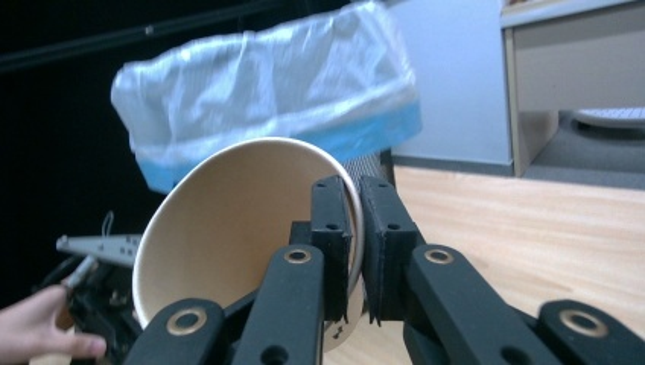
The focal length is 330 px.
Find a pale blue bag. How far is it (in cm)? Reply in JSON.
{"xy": [266, 92], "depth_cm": 19.8}
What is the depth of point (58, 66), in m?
1.02
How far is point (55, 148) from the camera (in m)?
1.04
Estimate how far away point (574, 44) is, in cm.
115.4
